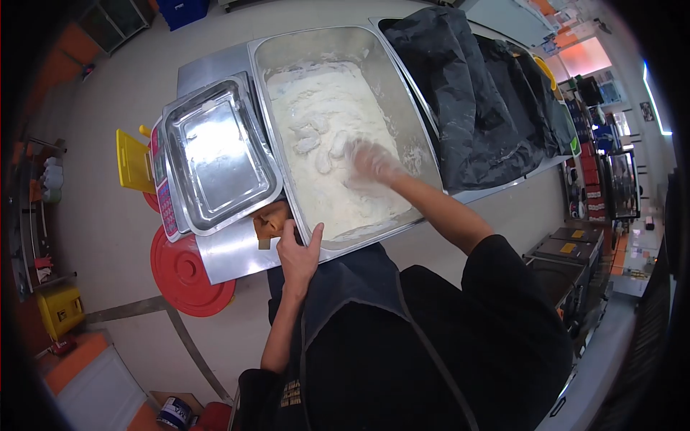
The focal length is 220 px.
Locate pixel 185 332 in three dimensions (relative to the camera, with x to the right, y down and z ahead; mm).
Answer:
(-1193, 817, 1189)

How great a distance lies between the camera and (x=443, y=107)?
0.41 metres

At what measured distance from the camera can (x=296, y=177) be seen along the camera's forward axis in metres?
0.50

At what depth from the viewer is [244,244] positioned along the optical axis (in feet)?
1.65

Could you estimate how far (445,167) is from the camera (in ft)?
1.40

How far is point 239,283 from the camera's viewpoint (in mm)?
1267

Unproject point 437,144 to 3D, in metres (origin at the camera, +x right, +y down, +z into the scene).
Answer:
(0.204, -0.175, 0.440)

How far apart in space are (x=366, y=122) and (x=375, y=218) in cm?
25.8

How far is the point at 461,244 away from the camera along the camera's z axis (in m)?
0.35

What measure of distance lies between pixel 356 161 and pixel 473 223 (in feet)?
0.90

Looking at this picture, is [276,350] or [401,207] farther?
[401,207]

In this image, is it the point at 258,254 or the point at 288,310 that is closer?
the point at 288,310

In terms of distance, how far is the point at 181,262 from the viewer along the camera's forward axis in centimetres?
82.1

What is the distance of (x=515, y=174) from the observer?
489mm

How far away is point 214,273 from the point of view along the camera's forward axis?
0.49 m

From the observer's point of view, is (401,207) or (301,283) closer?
(301,283)

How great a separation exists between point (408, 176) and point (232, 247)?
434 millimetres

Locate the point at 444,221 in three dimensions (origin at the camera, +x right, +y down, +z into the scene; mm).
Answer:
(170, -3, 355)

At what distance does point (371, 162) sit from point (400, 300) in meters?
0.28

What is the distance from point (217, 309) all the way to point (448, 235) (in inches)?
40.77

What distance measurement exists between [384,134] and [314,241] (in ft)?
1.18
